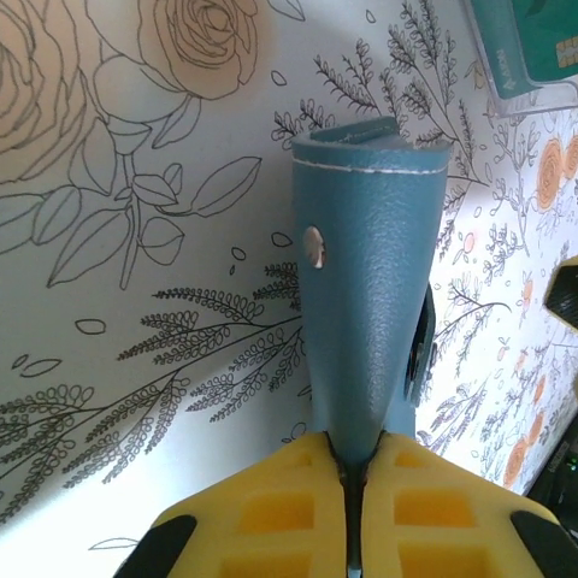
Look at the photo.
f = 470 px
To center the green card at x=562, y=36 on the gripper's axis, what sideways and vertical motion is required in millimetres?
right by 74, up by 80

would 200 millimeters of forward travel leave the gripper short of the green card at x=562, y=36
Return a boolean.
false

